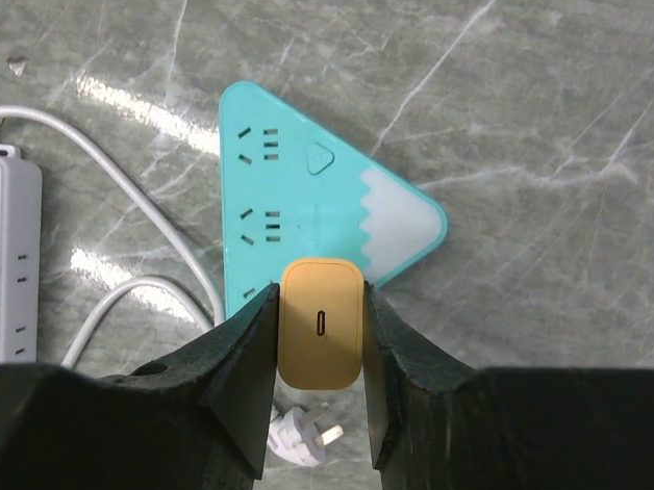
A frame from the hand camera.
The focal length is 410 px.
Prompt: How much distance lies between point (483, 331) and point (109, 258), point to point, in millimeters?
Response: 232

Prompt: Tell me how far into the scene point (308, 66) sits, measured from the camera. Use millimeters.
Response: 239

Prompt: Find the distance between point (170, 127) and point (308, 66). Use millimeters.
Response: 89

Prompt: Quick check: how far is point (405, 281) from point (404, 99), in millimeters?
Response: 108

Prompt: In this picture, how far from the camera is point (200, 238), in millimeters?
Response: 248

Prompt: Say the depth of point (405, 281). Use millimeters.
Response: 248

